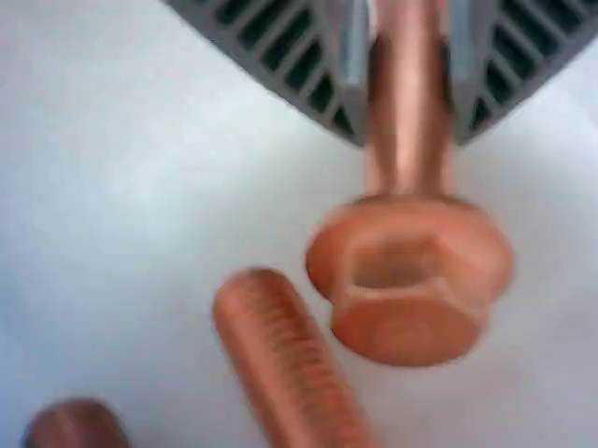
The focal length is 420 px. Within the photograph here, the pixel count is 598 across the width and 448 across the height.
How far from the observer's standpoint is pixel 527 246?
0.477ft

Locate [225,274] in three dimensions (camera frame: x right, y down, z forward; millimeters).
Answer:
(-25, 18, 145)

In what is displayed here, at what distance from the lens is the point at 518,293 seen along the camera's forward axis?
15.3 centimetres

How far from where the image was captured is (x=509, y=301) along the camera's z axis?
15.5cm

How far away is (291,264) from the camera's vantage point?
144 millimetres

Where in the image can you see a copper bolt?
[406, 280]

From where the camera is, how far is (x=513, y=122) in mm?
127

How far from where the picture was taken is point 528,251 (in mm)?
146

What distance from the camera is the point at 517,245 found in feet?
0.475

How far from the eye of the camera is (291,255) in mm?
143
